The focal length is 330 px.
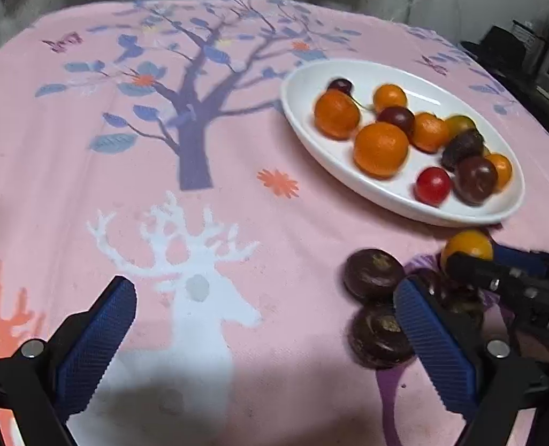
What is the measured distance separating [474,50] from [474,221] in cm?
123.0

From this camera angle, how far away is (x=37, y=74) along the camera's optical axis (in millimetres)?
289

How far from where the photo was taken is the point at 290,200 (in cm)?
22.7

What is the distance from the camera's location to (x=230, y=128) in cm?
27.1

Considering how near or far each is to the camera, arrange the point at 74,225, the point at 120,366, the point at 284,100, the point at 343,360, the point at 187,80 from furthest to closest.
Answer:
the point at 187,80
the point at 284,100
the point at 74,225
the point at 343,360
the point at 120,366

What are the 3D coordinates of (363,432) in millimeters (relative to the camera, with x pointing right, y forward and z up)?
(45, 138, -107)

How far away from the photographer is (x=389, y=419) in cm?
14.3

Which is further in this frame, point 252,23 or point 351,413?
point 252,23

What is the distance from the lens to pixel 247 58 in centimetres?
37.2

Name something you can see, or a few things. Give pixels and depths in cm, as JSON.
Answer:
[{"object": "pink tablecloth", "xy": [163, 170], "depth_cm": 22.9}]

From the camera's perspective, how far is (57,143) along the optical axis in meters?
0.226

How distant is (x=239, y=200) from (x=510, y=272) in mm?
175

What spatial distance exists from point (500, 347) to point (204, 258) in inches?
6.25

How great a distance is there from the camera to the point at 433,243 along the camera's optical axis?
0.223 metres

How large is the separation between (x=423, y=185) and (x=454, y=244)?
57mm

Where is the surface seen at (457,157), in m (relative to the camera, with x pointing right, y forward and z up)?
(0.165, 0.259, 0.055)

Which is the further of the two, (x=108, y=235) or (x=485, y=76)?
(x=485, y=76)

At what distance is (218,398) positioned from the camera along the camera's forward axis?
14.1cm
